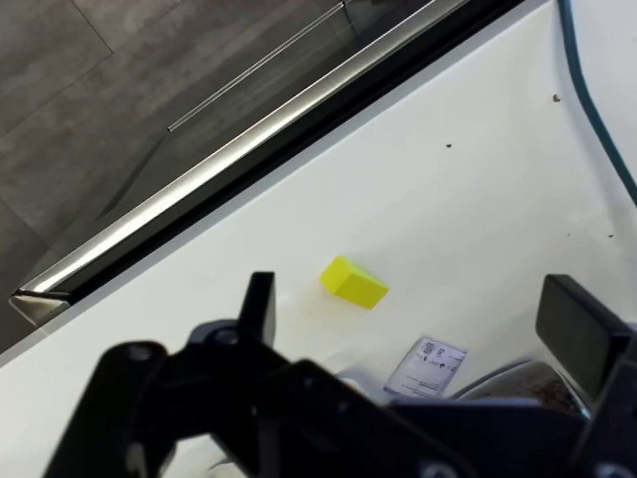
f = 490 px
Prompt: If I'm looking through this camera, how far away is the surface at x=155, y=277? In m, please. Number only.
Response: 0.436

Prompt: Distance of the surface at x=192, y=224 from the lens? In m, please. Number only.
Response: 0.449

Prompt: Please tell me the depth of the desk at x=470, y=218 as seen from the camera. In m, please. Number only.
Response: 0.454

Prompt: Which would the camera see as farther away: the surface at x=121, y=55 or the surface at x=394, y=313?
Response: surface at x=121, y=55

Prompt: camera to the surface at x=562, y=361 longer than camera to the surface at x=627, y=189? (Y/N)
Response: N.

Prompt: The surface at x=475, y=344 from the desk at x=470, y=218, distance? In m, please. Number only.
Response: 0.145

